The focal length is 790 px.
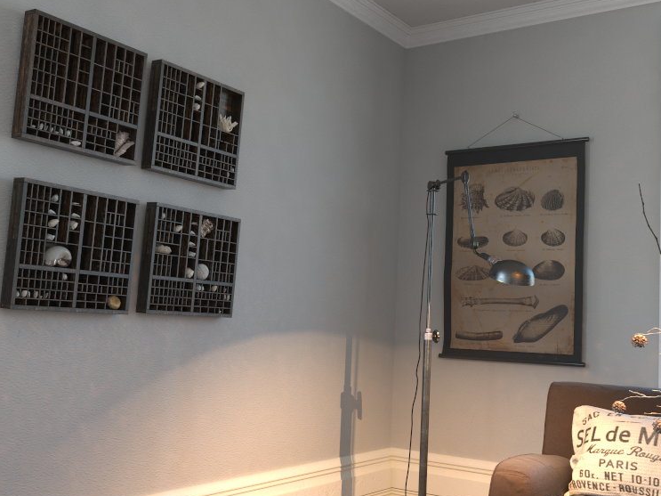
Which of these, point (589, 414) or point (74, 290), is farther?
point (589, 414)

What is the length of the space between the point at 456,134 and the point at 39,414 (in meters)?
2.71

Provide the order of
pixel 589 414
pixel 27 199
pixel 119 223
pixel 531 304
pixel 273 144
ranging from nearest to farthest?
pixel 27 199
pixel 119 223
pixel 589 414
pixel 273 144
pixel 531 304

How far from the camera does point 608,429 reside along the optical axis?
298 cm

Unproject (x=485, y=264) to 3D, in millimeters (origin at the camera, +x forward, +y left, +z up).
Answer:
(4157, -818, -85)

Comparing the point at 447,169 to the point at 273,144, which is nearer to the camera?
the point at 273,144

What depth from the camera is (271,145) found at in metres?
3.61

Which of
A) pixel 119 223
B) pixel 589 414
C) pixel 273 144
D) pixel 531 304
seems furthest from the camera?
pixel 531 304

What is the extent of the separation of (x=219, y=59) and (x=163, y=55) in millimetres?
319

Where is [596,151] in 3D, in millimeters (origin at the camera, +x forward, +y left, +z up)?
(3923, -1325, 478)

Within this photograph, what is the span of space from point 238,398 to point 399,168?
178 cm

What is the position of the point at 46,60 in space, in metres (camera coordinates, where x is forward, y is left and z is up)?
(2.59, 0.92, 0.61)

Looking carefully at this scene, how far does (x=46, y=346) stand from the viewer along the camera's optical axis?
2.63 meters

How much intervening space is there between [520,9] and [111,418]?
2.91 meters

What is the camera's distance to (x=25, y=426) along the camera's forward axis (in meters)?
2.55

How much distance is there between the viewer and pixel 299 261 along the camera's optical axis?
12.3 feet

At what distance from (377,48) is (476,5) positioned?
0.57m

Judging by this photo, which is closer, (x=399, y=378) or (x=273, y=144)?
(x=273, y=144)

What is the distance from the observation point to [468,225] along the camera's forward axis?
13.9 feet

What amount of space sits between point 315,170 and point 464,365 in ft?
4.35

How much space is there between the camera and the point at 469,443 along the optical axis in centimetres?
414

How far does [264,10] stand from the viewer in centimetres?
359

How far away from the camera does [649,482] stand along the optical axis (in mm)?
2802
